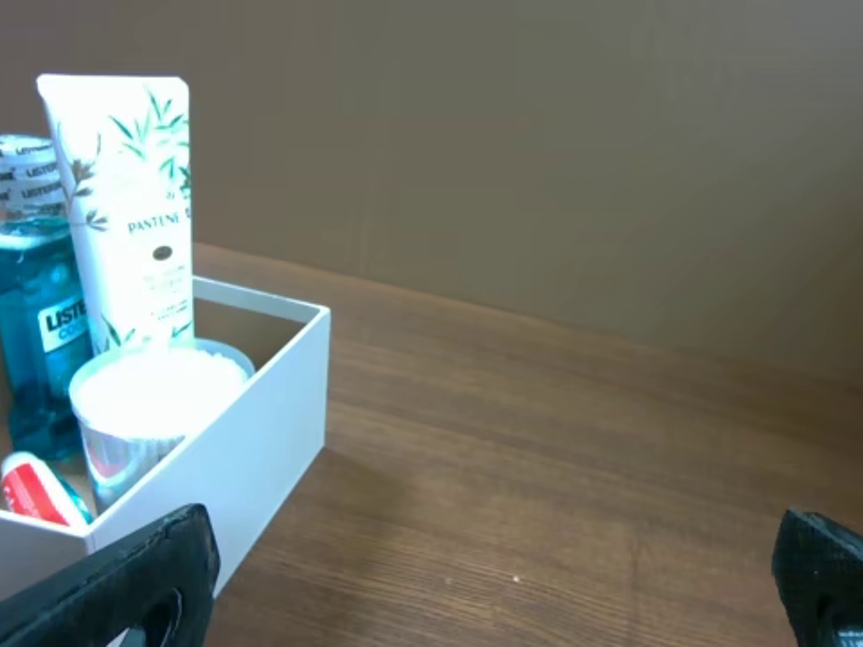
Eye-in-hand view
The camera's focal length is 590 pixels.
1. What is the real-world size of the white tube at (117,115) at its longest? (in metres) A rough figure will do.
Around 0.13 m
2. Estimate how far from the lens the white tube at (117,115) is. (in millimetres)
Around 269 mm
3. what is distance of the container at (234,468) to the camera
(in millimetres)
Around 263 mm
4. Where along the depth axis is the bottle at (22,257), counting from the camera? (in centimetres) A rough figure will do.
Around 27 cm
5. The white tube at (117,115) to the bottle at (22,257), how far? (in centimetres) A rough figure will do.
Around 8 cm
